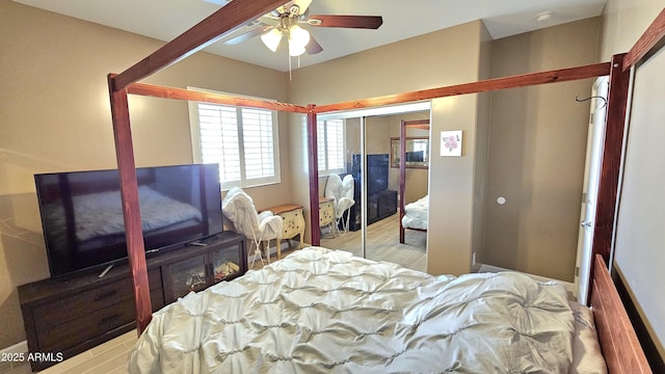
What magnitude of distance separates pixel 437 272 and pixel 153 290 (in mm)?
2857

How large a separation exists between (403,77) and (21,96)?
3.38 m

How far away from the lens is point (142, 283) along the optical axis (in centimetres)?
160

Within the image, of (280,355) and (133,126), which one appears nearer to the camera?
(280,355)

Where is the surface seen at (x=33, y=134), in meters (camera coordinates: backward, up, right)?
(-2.24, 0.42, -2.36)

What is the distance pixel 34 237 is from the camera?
7.55ft

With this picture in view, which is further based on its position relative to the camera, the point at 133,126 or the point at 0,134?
the point at 133,126

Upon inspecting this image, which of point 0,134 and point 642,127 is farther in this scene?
point 0,134

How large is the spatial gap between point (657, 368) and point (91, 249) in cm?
333

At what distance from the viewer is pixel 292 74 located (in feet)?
13.7

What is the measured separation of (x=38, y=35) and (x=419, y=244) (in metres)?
4.42

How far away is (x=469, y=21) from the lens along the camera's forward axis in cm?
267

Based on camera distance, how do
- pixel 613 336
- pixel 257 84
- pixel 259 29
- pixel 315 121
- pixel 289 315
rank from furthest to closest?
pixel 257 84
pixel 315 121
pixel 259 29
pixel 289 315
pixel 613 336

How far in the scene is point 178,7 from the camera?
2.30 m

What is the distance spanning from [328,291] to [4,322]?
2.60 metres

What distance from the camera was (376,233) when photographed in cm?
401

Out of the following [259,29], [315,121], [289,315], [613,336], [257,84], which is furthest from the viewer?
[257,84]

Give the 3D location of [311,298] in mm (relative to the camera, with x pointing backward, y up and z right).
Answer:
(-1620, -639, -122)

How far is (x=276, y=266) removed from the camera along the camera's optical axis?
2.07m

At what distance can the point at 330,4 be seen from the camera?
229 cm

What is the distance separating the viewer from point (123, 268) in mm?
2471

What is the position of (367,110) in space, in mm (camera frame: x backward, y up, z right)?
(-3436, 926, 422)

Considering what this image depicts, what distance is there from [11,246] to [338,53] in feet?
11.7
